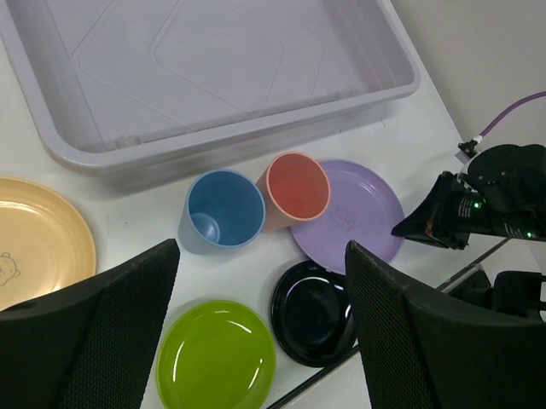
Query: Suppose a hand presses on the camera-view right side of the blue cup and shoves it sideways; will the blue cup go away from the gripper or toward the gripper?
Result: away from the gripper
Query: Would shifting the gripper slightly leftward, as seen by the camera, bring it nearer to the blue cup?
Result: yes
